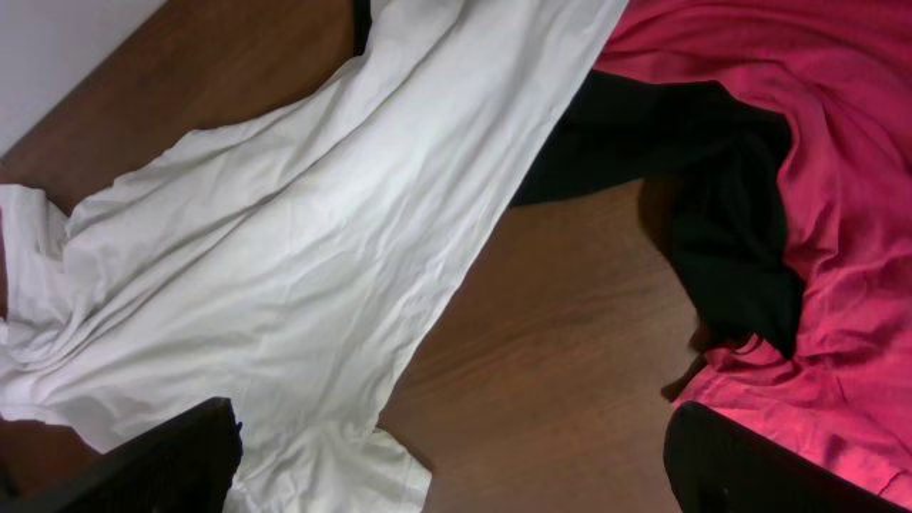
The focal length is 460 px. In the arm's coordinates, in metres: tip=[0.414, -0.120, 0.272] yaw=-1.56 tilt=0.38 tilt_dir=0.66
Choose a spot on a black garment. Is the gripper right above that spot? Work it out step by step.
Black garment: pixel (637, 130)
Spot straight below the gripper: (538, 256)
Gap right in the picture ≈ 0.066 m
Gap up in the picture ≈ 0.093 m
Picture right, in the arm's axes = (cos(yaw), sin(yaw)) = (cos(-1.56), sin(-1.56)) = (0.011, -1.000)
Picture up, in the arm's axes = (-sin(yaw), cos(yaw)) = (1.000, 0.011)
Move = gap right × picture right + gap up × picture up = 0.066 × (0.011, -1.000) + 0.093 × (1.000, 0.011) = (0.094, -0.065) m
New position = tip + move = (0.414, -0.120) + (0.094, -0.065) = (0.508, -0.185) m
Length of the move = √(0.094² + (-0.065)²) = 0.114 m
Lined up (within 0.02 m)? 0.114 ≥ 0.02, so no
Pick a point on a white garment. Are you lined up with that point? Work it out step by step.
White garment: pixel (245, 278)
Spot straight below the gripper: (538, 256)
Gap right in the picture ≈ -0.266 m
Gap up in the picture ≈ -0.030 m
Picture right, in the arm's axes = (cos(yaw), sin(yaw)) = (cos(-1.56), sin(-1.56)) = (0.011, -1.000)
Picture up, in the arm's axes = (-sin(yaw), cos(yaw)) = (1.000, 0.011)
Move = gap right × picture right + gap up × picture up = -0.266 × (0.011, -1.000) + (-0.030) × (1.000, 0.011) = (-0.033, 0.266) m
New position = tip + move = (0.414, -0.120) + (-0.033, 0.266) = (0.381, 0.146) m
Length of the move = √((-0.033)² + 0.266²) = 0.268 m
Lined up (within 0.02 m)? 0.268 ≥ 0.02, so no
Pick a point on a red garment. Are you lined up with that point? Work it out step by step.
Red garment: pixel (808, 57)
Spot straight below the gripper: (538, 256)
Gap right in the picture ≈ 0.159 m
Gap up in the picture ≈ 0.131 m
Picture right, in the arm's axes = (cos(yaw), sin(yaw)) = (cos(-1.56), sin(-1.56)) = (0.011, -1.000)
Picture up, in the arm's axes = (-sin(yaw), cos(yaw)) = (1.000, 0.011)
Move = gap right × picture right + gap up × picture up = 0.159 × (0.011, -1.000) + 0.131 × (1.000, 0.011) = (0.133, -0.158) m
New position = tip + move = (0.414, -0.120) + (0.133, -0.158) = (0.547, -0.278) m
Length of the move = √(0.133² + (-0.158)²) = 0.207 m
Lined up (within 0.02 m)? 0.207 ≥ 0.02, so no
